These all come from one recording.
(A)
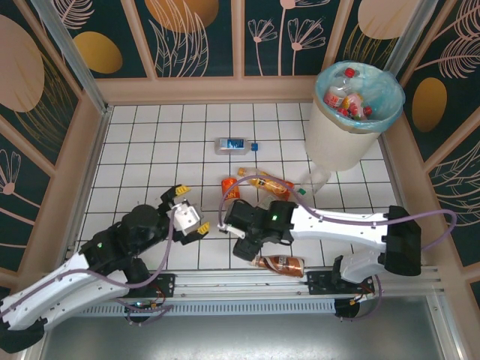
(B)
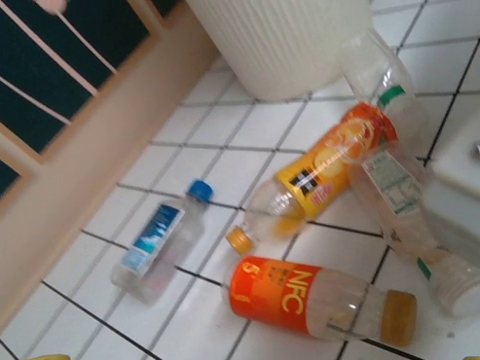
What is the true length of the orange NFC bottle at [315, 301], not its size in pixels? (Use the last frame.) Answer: approx. 0.153 m
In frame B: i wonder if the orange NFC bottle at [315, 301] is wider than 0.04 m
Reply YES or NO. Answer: YES
